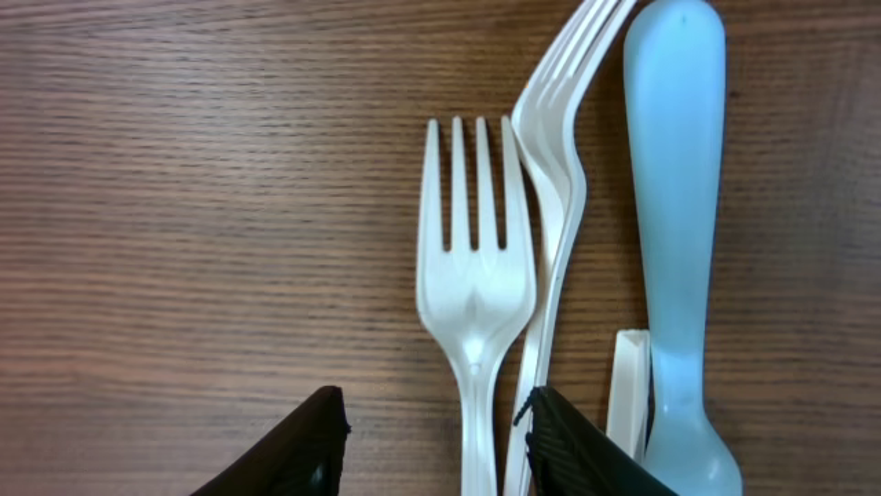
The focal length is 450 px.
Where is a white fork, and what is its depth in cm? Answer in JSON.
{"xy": [475, 283], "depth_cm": 10.6}
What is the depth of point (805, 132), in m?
0.109
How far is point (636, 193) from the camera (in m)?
0.111
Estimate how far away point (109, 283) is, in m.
0.124
